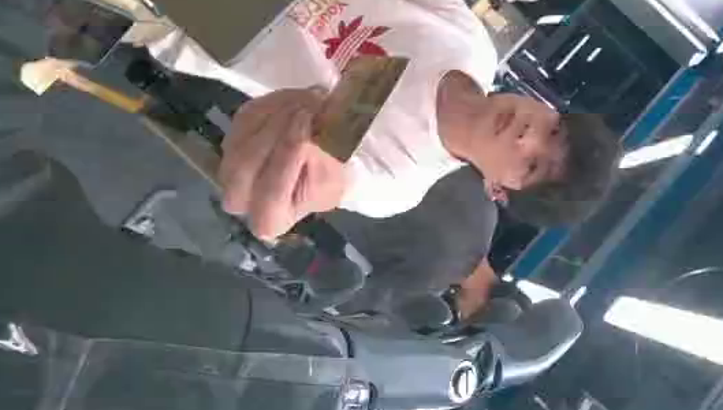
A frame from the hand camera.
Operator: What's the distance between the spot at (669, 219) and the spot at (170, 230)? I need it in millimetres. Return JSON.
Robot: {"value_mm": 3473}
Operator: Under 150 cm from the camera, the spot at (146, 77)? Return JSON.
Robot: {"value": false}
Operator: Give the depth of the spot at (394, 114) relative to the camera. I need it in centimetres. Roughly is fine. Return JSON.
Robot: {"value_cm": 96}
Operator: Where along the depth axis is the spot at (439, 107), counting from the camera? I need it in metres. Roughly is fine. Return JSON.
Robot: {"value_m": 0.96}
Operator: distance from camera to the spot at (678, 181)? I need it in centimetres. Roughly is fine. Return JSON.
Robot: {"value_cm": 400}
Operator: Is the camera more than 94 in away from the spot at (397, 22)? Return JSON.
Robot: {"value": false}
